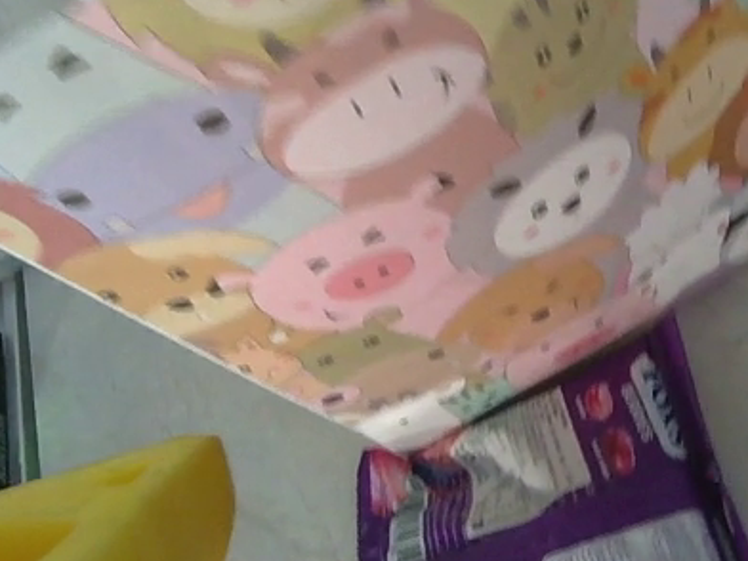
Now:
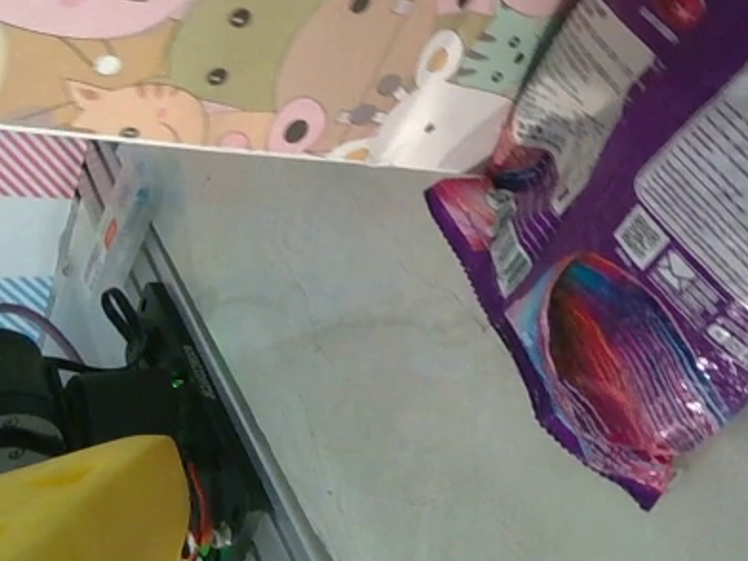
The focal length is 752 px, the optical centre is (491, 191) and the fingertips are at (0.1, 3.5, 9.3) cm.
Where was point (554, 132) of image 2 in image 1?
[483, 466]
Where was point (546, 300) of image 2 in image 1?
out of view
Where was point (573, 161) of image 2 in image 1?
[491, 500]
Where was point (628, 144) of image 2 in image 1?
[548, 529]
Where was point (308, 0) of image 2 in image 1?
[412, 345]
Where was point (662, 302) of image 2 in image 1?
out of view
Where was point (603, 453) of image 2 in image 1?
out of view
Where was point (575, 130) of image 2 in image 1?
[502, 478]
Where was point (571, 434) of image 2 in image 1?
out of view
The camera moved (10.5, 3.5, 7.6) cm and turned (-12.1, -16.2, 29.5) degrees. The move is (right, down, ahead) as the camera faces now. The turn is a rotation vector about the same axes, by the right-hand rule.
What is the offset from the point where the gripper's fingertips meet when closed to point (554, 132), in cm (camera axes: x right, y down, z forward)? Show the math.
In image 1: (483, 466)
Lens distortion: small
Without the rotation = (483, 466) rotated by (12.1, 16.2, -29.5) degrees = (787, 227)
Shift in x = 787 − 554 = 233 px
Pixels from centre = 787 − 491 = 296 px
Depth = (focal length × move right − pixels from centre × move ahead) ÷ shift = (752 × 10.5 − 296 × 7.6) ÷ 233 = (7896 − 2249.6) ÷ 233 = 5646.4 ÷ 233 = 24.2 cm
Right of the camera = (x − centre x) × depth ÷ focal length = (554 − 491) × 24.2 ÷ 752 = 2.0 cm
Down from the camera = (y − centre y) × depth ÷ focal length = (132 − 191) × 24.2 ÷ 752 = -1.9 cm
Offset = (right, down, depth) − fingertips = (2.0, -1.9, 24.2) − (0.1, 3.5, 9.3) = (1.9, -5.4, 14.9) cm
Is that point where the fingertips would close? no
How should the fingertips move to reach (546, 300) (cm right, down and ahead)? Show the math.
In image 1: out of view, so can't triangulate
Depth by eye ≈ 22.4 cm
Right of the camera = (x − centre x) × depth ÷ focal length = (546 − 491) × 22.4 ÷ 752 = 1.6 cm
Down from the camera = (y − centre y) × depth ÷ focal length = (300 − 191) × 22.4 ÷ 752 = 3.2 cm
Offset = (right, down, depth) − fingertips = (1.6, 3.2, 22.4) − (0.1, 3.5, 9.3) = (1.5, -0.3, 13.1) cm
Is that point where the fingertips would close? no
